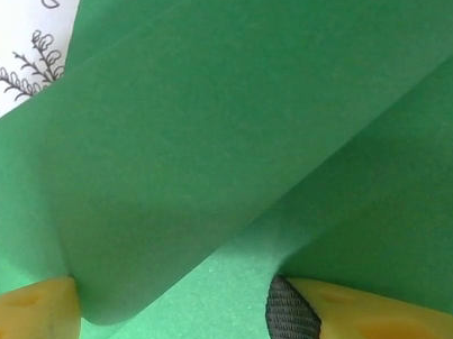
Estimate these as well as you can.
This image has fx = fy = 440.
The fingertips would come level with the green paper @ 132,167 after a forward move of 1.0 cm.
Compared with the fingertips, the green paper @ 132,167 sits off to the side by 1.0 cm to the left.
